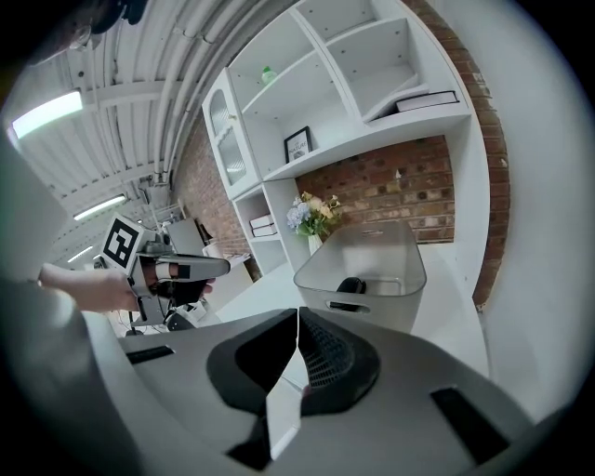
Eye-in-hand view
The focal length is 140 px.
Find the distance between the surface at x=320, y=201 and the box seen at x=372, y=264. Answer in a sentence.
They're about 34.9 centimeters apart.

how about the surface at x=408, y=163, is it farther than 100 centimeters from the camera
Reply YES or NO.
NO.

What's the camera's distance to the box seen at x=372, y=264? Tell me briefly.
53.1 centimeters.

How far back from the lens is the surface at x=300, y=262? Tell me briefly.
71.1 centimeters, roughly.

